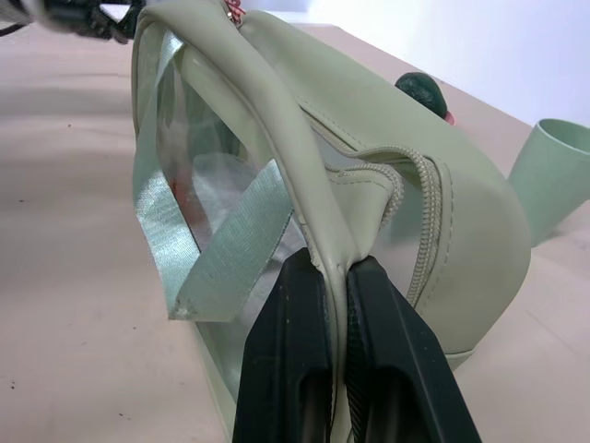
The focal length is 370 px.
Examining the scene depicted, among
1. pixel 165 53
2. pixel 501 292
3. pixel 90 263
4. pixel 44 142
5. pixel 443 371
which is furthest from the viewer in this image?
pixel 44 142

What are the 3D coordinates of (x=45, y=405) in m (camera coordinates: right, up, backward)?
(-0.117, -0.088, -0.172)

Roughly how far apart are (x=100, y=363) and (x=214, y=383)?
6.1 cm

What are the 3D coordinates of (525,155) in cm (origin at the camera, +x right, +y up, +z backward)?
(19.6, 5.5, -30.1)

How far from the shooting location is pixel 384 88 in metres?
0.133

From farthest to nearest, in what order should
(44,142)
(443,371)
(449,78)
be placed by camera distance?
(449,78)
(44,142)
(443,371)

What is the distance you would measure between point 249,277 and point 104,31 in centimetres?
26.6

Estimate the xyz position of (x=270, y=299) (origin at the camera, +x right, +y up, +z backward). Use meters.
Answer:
(-0.004, -0.015, -0.069)

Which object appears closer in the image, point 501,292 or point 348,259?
point 348,259

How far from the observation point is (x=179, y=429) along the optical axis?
17.3 cm

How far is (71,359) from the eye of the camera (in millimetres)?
190

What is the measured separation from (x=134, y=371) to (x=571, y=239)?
15.86 inches

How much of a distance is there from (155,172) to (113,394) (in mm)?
113

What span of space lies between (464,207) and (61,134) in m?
0.364

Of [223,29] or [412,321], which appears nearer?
[412,321]

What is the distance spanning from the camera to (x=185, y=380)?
19.1 centimetres

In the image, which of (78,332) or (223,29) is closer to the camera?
(223,29)

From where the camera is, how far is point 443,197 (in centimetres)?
9.0

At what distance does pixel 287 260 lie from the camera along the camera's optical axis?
0.258ft

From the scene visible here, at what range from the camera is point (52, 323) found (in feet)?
0.670

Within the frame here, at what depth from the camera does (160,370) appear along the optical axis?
19.4 cm

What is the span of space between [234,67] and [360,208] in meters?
0.065

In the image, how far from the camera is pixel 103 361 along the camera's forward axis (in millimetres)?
193
